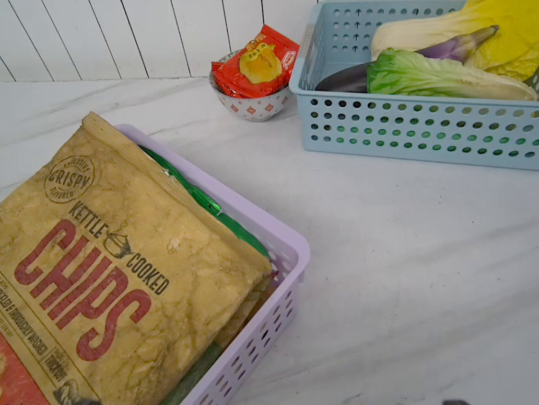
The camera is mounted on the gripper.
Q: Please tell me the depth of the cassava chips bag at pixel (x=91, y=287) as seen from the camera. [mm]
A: Somewhere near 257 mm.
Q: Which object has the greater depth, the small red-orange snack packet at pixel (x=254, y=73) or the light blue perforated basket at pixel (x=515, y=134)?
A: The small red-orange snack packet lies farther out.
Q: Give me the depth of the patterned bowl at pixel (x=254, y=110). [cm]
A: I'd estimate 43.2 cm.
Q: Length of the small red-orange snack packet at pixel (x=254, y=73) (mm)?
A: Probably 114 mm.
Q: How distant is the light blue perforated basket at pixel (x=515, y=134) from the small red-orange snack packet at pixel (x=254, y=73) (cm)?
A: 29.8 cm
